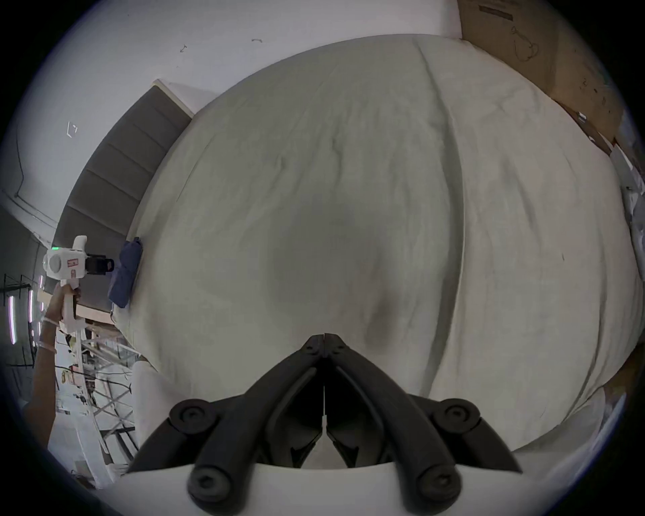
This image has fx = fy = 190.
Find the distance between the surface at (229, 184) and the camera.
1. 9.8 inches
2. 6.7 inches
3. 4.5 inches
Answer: 1
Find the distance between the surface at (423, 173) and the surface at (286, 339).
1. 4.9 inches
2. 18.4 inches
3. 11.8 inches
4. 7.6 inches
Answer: 4
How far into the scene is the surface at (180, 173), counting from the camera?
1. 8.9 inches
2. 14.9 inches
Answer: 2
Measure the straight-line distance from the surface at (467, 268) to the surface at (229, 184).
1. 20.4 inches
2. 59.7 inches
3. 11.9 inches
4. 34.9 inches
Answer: 3
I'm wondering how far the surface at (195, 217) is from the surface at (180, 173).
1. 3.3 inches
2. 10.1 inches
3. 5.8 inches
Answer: 2
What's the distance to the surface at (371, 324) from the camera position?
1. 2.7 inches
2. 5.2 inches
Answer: 2
